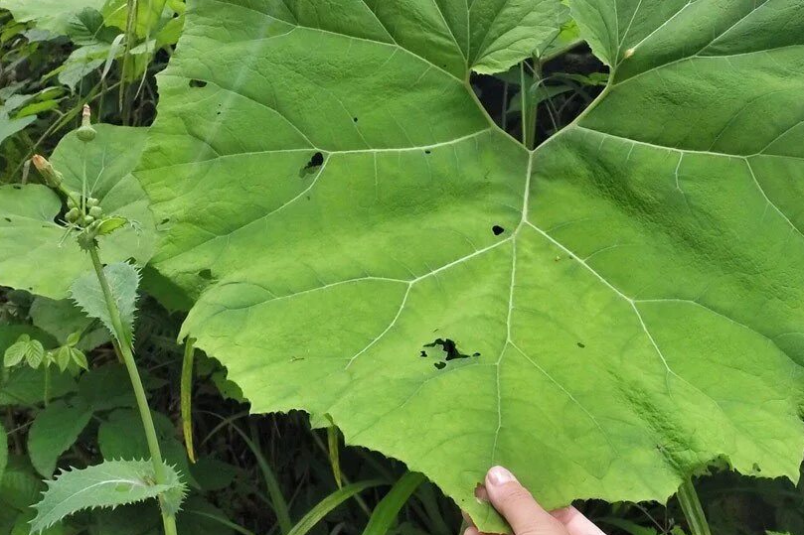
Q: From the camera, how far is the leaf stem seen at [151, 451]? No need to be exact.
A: Approx. 694 millimetres.
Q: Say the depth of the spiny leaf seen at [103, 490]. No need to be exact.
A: Approx. 668 millimetres.
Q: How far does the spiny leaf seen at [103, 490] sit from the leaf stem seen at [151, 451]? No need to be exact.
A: Approx. 40 millimetres.
